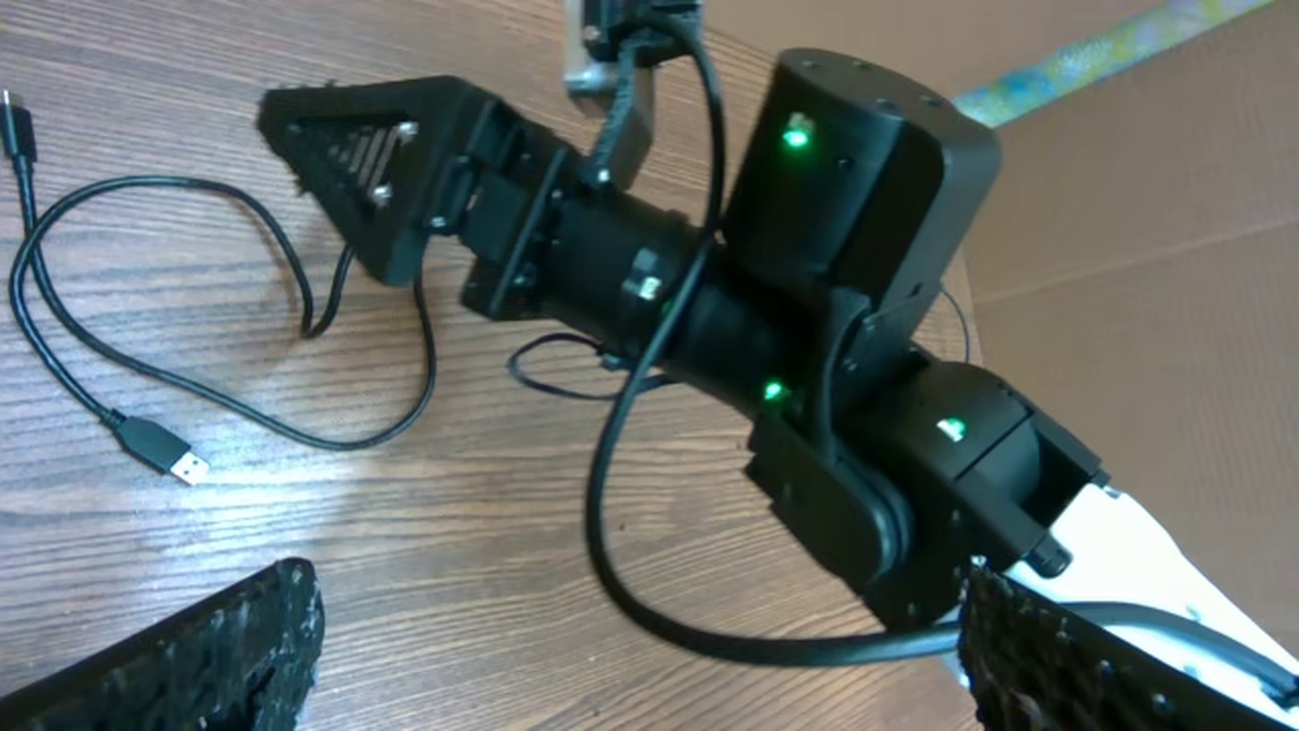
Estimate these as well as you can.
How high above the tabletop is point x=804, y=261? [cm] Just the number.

27.2

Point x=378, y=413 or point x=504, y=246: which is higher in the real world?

point x=504, y=246

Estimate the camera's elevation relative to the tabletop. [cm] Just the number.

39.4

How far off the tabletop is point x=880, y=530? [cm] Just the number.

28.6

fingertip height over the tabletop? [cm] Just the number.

31.4

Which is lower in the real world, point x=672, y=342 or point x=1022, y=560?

point x=672, y=342

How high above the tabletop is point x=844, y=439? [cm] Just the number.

27.3

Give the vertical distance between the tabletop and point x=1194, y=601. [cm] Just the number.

33.7

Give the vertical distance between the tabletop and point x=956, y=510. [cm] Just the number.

30.0

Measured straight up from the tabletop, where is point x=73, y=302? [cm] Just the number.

0.0

